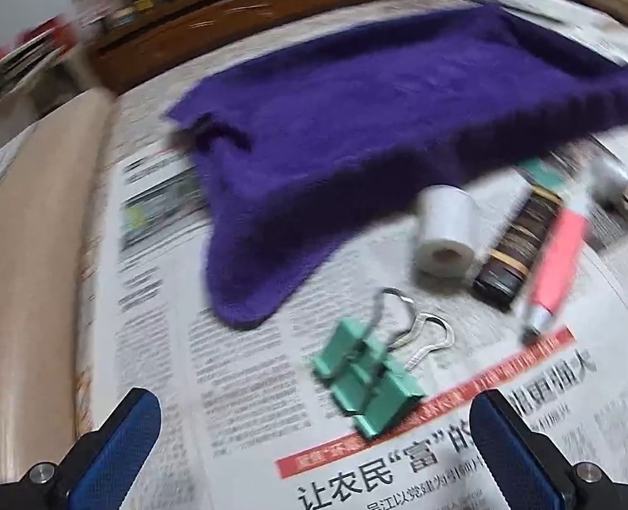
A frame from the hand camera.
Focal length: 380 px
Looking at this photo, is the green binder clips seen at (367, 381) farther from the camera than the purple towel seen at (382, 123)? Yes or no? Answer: No.
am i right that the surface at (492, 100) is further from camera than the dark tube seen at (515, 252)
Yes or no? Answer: Yes.
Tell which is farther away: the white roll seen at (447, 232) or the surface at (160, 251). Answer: The surface at (160, 251) is more distant.
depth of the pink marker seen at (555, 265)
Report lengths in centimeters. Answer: About 14.6 centimeters from the camera.
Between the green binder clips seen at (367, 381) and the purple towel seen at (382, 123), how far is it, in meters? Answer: Roughly 0.191 meters.
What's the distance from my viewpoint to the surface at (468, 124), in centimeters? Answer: Roughly 18.7 centimeters.
